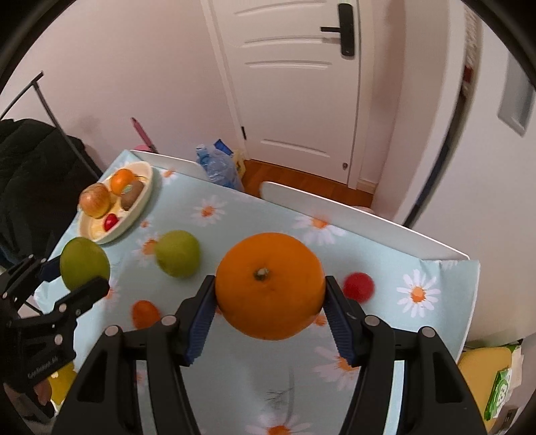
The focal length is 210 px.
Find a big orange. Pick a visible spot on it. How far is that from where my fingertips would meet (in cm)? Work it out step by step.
Where the fingertips would meet: pixel (270, 284), depth ≈ 12.9 cm
Big orange: pixel (270, 283), depth ≈ 9.0 cm
Ahead = object depth - fingertip depth = 9.0 - 12.9 = -3.9 cm
Right of the fingertips ≈ 0.0 cm
Down from the fingertips ≈ -1.2 cm
Total distance = sqrt(ahead^2 + right^2 + down^2) = sqrt((-3.9)^2 + 0.0^2 + (-1.2)^2) = 4.1 cm
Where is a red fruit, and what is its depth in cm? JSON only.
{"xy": [358, 287], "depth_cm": 17.2}
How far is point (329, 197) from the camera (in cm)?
122.9
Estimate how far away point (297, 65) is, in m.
0.77
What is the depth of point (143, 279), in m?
0.23
